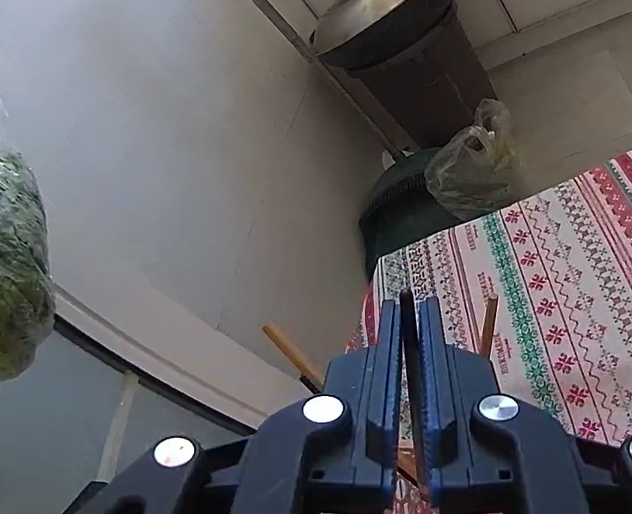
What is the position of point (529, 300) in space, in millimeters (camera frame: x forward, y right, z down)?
(382, 181, 41)

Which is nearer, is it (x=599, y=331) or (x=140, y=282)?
(x=599, y=331)

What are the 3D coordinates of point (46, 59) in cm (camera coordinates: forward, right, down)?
(48.9, -34.7, -22.4)

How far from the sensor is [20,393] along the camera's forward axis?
31.6 centimetres

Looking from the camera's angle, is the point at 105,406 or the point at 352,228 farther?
the point at 352,228

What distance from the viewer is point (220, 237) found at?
674 millimetres

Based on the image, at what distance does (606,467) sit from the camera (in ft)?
0.219

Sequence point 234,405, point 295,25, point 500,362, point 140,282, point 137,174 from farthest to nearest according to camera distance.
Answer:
point 295,25 > point 137,174 > point 234,405 > point 140,282 > point 500,362

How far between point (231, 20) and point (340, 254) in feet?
1.580

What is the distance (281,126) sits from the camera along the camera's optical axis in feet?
2.780

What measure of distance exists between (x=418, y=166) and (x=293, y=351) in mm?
653

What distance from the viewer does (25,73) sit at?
1.518 ft

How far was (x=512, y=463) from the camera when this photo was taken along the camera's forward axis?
0.068 meters

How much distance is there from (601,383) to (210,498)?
0.323m

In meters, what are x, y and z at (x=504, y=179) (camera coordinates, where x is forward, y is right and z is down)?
(0.758, 0.317, -0.129)

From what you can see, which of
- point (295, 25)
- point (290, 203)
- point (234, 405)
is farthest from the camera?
point (295, 25)

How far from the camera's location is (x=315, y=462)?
7.7cm

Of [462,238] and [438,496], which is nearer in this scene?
[438,496]

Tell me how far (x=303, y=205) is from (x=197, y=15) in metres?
0.385

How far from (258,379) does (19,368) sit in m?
0.285

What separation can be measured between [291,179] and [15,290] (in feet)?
2.074

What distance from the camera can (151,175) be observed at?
60.0 centimetres

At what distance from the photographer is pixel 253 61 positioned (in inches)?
32.51
